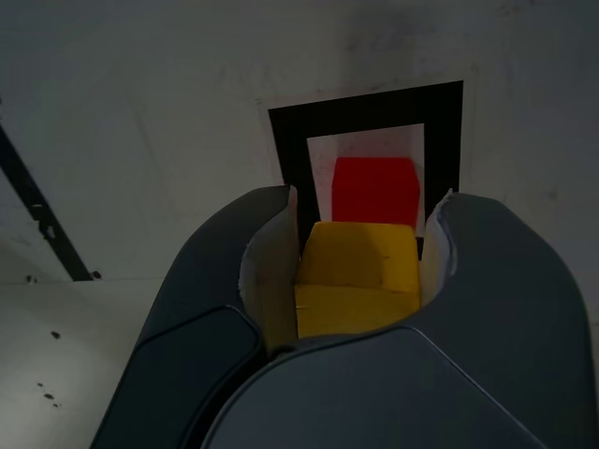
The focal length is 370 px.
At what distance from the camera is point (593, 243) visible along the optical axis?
207mm

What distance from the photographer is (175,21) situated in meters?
0.18

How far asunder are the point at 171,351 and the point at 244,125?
153mm

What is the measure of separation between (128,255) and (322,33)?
20.1 centimetres

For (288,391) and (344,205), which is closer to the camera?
(288,391)

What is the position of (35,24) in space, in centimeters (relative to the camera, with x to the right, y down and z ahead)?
(-13.7, -10.5, 19.0)

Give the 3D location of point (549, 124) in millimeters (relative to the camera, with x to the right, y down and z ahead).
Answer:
(125, -49, 178)

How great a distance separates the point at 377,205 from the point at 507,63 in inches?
3.52

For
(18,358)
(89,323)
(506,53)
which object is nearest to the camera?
(506,53)

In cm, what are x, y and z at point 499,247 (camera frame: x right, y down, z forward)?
(4.5, 0.5, 8.1)

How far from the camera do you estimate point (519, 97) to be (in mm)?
174

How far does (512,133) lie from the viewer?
0.18 metres

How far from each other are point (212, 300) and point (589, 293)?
247 mm

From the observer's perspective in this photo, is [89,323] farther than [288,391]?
Yes

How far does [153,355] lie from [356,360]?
3.9cm

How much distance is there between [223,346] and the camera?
7.1cm

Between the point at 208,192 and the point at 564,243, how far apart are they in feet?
0.70

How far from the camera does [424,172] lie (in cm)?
20.1

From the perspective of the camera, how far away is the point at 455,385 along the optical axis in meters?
0.06

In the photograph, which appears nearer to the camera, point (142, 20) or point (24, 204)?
point (142, 20)

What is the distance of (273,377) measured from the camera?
62mm

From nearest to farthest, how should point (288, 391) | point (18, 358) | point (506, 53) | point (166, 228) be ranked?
point (288, 391)
point (506, 53)
point (166, 228)
point (18, 358)

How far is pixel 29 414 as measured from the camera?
428 millimetres
